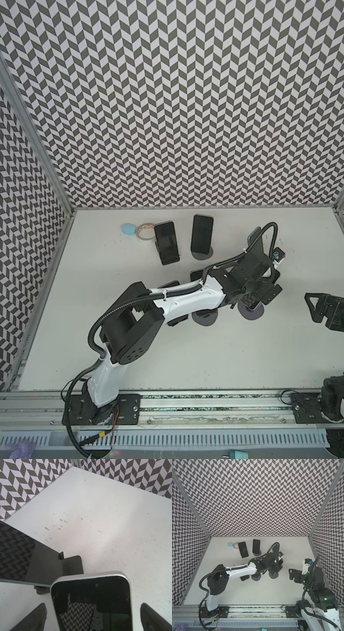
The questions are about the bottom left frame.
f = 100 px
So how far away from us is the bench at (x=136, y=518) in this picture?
Approx. 0.29m
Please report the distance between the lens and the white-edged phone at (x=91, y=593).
Approx. 0.09m
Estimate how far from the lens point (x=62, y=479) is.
Approx. 0.44m
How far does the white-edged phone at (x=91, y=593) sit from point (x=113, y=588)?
Approx. 0.02m
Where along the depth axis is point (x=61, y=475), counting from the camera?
Approx. 0.47m
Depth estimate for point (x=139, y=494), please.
Approx. 0.34m
